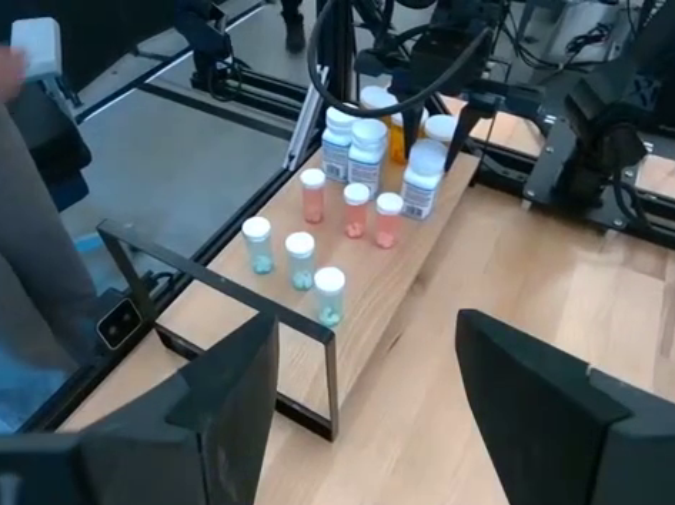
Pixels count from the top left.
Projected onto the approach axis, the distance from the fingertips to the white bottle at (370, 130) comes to 0.428 m.
